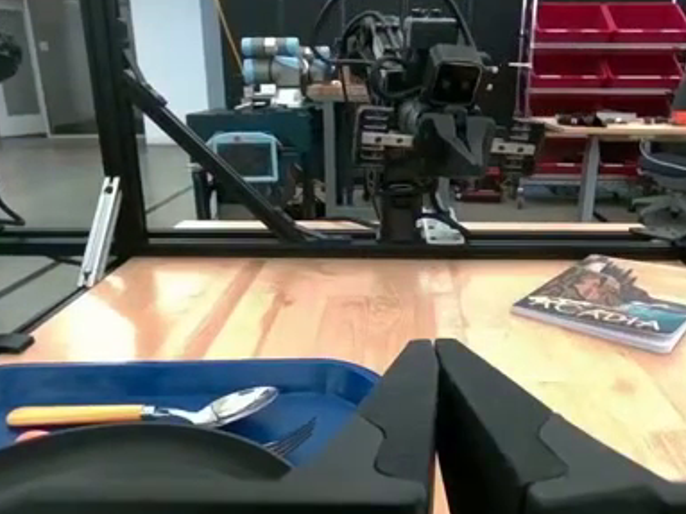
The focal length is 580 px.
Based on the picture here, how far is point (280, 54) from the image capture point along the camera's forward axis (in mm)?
2688

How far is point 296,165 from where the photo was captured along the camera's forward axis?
2.842 metres

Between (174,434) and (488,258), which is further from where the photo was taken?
(488,258)

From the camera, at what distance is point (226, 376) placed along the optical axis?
1.466ft

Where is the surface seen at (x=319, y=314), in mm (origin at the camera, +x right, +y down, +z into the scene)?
(-23, 58, 587)

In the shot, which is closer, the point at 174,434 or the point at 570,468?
the point at 570,468

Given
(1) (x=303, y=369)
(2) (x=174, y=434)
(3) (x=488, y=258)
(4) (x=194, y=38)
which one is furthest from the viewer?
(4) (x=194, y=38)

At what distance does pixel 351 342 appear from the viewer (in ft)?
1.729

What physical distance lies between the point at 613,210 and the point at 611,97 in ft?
2.622

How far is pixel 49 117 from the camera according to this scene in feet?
15.966

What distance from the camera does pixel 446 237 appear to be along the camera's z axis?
760 mm

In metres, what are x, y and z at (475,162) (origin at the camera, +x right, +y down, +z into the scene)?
(0.109, -0.078, 0.475)

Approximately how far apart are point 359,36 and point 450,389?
31.30 inches

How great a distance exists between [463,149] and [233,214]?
8.410 ft

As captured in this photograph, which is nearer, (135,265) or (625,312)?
(625,312)

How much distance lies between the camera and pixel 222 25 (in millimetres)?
4691

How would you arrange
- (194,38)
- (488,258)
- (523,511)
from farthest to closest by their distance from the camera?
1. (194,38)
2. (488,258)
3. (523,511)

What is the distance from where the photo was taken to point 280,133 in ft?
8.966

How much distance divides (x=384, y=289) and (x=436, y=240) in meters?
0.145

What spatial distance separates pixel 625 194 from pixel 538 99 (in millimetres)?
1057

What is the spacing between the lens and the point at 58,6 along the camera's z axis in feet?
15.198

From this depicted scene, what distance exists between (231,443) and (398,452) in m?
0.286

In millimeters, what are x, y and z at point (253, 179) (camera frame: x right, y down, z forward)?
(-408, -353, 2710)
